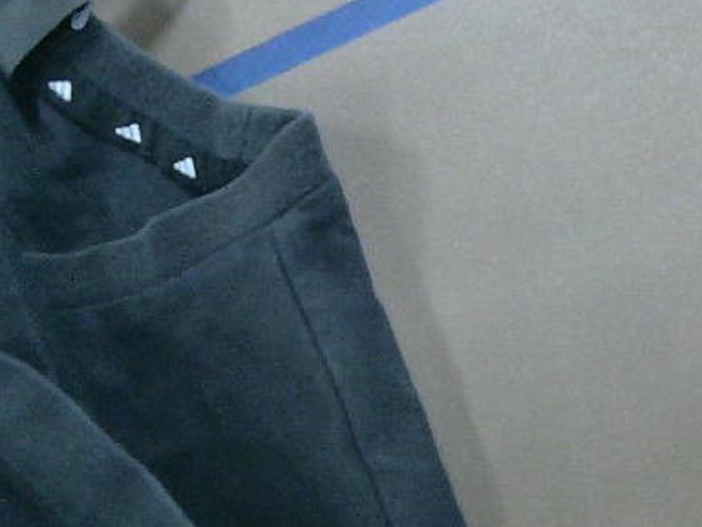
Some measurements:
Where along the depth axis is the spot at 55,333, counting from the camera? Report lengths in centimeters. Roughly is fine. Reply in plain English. That's 20 centimeters.
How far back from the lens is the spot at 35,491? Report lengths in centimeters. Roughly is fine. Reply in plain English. 19 centimeters from the camera.
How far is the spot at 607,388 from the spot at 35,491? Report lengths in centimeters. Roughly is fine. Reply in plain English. 12 centimeters
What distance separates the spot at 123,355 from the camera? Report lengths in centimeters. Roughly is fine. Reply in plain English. 20 centimeters, roughly.
